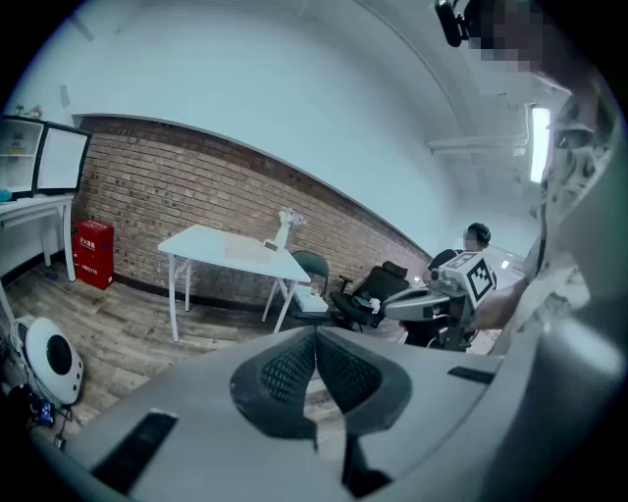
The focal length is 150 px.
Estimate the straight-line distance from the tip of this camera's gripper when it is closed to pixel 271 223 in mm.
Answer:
1266

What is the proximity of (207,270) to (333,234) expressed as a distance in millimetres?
1288

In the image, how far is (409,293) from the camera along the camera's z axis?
0.821ft

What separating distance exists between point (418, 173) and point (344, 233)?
142.6 centimetres

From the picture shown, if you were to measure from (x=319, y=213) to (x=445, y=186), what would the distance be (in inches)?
104.79

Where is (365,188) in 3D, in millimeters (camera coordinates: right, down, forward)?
(527, -638, 1399)

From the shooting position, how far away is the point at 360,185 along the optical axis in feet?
4.476

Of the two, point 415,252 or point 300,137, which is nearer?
point 300,137

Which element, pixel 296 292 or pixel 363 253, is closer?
pixel 296 292

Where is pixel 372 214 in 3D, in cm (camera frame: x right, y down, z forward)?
(72.0, -45.7, 172.3)

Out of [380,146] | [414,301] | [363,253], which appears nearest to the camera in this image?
[414,301]

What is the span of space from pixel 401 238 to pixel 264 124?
227.5 centimetres

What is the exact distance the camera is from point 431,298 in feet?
0.667

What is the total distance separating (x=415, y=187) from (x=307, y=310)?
2.073 meters

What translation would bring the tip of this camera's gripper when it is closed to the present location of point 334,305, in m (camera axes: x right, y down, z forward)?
(0.268, 0.679, 1.820)

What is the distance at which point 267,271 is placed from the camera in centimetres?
76.6

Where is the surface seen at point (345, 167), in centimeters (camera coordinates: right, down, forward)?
(29.7, -77.7, 124.5)

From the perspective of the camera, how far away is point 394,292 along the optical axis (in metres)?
1.678

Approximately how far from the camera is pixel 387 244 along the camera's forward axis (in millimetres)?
2006

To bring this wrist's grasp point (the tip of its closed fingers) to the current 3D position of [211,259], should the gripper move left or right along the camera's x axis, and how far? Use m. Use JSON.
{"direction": "left", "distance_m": 0.491}

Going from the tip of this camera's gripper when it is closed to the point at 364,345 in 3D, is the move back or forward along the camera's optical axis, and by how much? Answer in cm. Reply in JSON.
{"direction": "back", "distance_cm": 3.6}

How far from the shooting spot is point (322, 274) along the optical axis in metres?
1.506

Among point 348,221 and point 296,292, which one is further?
point 348,221

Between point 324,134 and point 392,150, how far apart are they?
0.902 meters

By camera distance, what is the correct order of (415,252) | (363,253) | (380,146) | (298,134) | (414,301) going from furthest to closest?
(415,252), (363,253), (380,146), (298,134), (414,301)

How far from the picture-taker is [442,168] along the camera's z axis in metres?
1.921

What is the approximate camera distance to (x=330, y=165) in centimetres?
118.3
